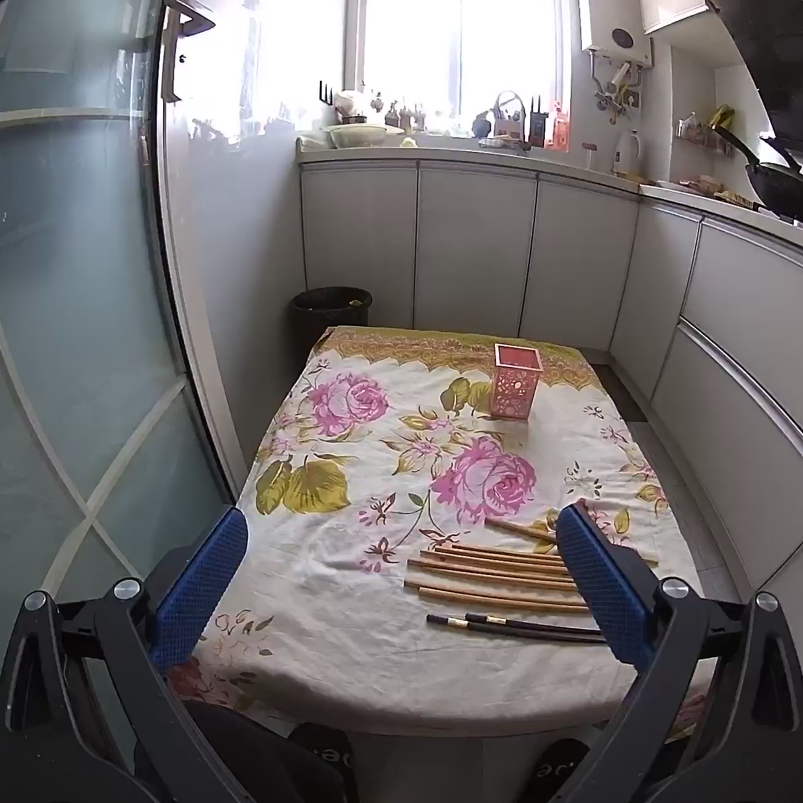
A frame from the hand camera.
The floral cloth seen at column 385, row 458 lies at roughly 55.2cm from the camera.
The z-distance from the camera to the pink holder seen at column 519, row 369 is 58.6cm.
